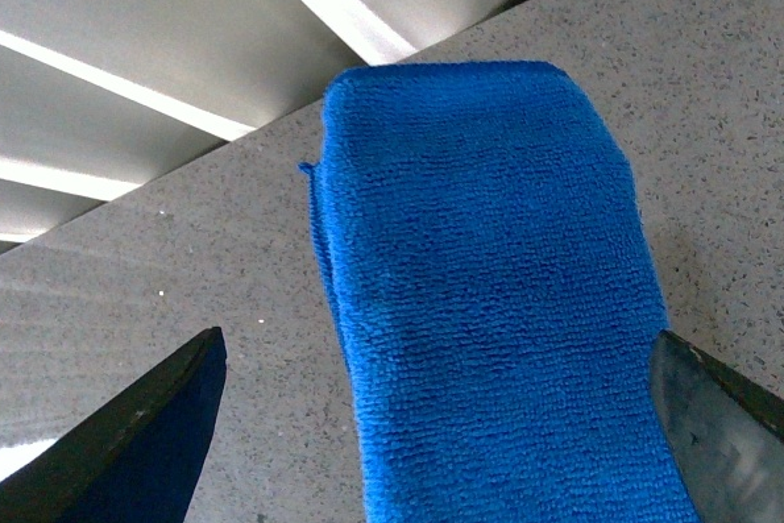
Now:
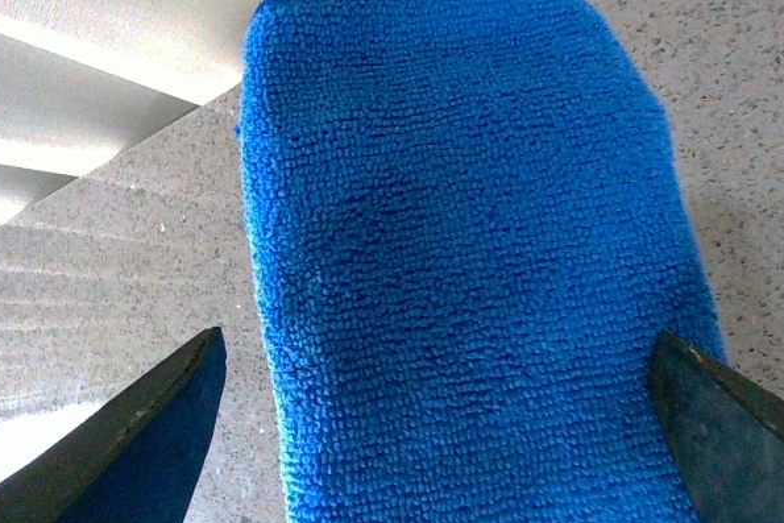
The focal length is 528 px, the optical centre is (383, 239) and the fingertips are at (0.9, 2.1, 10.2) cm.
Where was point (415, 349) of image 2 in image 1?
[456, 324]
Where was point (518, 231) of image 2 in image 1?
[527, 244]
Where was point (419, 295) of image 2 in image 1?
[459, 287]
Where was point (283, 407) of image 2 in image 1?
[360, 366]
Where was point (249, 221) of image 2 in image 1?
[331, 234]
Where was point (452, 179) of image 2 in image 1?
[481, 207]
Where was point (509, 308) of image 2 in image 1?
[522, 297]
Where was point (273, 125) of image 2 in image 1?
[352, 165]
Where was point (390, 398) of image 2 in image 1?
[440, 358]
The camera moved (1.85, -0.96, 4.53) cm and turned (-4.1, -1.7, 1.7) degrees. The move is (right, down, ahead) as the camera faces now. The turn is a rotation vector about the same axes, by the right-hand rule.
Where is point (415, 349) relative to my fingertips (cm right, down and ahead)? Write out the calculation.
Match in image 1: (456, 324)
Lens distortion: small
Corrected for the turn = (456, 324) rotated by (4.1, 1.7, -1.7) degrees = (473, 284)
Shift in y = 284 - 349 = -65 px
Pixels from centre = 284 - 239 = 45 px
Depth = (focal length · move down - pixels from centre · move ahead) / shift = (528 · (-0.96) - 45 · 4.53) / (-65) = (-506.88 - 203.85) / (-65) = -710.73 / (-65) = 10.9 cm
Right of the camera = (x - centre x) · depth / focal length = (415 - 383) · 10.9 / 528 = 0.7 cm
Down from the camera = (y - centre y) · depth / focal length = (349 - 239) · 10.9 / 528 = 2.3 cm
From the fingertips = (right, down, depth) - fingertips = (0.7, 2.3, 10.9) - (0.9, 2.1, 10.2) = (-0.2, 0.2, 0.7) cm
Would the fingertips close on that exact spot? maybe
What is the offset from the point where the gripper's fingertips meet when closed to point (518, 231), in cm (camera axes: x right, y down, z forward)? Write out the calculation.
Match in image 1: (527, 244)
Lens distortion: small
Corrected for the turn = (527, 244) rotated by (4.1, 1.7, -1.7) degrees = (544, 201)
Shift in y = 201 - 231 = -30 px
Pixels from centre = 201 - 239 = -38 px
Depth = (focal length · move down - pixels from centre · move ahead) / shift = (528 · (-0.96) - (-38) · 4.53) / (-30) = (-506.88 - (-172.14)) / (-30) = -334.74 / (-30) = 11.2 cm
Right of the camera = (x - centre x) · depth / focal length = (518 - 383) · 11.2 / 528 = 2.9 cm
Down from the camera = (y - centre y) · depth / focal length = (231 - 239) · 11.2 / 528 = -0.2 cm
From the fingertips = (right, down, depth) - fingertips = (2.9, -0.2, 11.2) - (0.9, 2.1, 10.2) = (2.0, -2.3, 1.0) cm
Would the fingertips close on that exact spot? no
